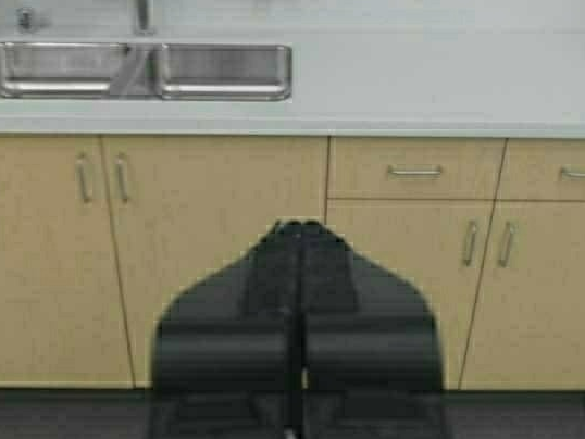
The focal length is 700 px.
### Is the surface at (395, 187) less than 0.9 m away from where the picture was taken? Answer yes or no.
no

### Which is closer to where the photo was taken from, the surface at (139, 27) or the surface at (394, 162)?
the surface at (394, 162)

### Does the surface at (148, 30) sit beyond the 1 m mark from the camera? Answer yes or no.
yes

### Work out how far the surface at (539, 170) is from the camera's viewpoint. Report lengths in m.
1.31 m

### Can you tell me whether the surface at (53, 348) or the surface at (338, 189) is closer to the camera?
the surface at (338, 189)

